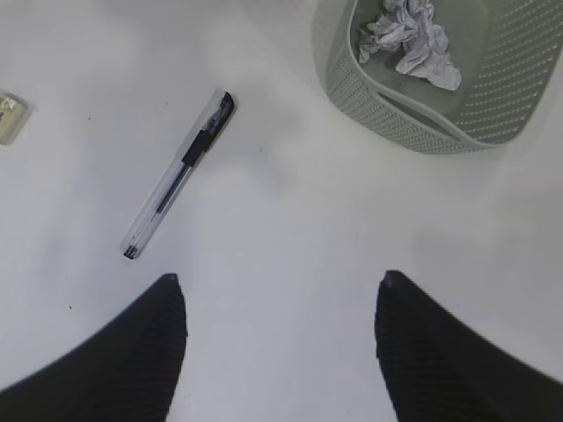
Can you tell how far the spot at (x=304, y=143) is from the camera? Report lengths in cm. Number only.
36.8
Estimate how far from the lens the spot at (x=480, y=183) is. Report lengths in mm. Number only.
399
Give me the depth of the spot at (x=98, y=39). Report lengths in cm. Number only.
34.1
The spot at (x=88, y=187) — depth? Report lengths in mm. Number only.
327
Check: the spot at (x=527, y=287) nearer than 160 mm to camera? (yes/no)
no
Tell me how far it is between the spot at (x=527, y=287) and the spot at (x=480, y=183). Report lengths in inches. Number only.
4.1
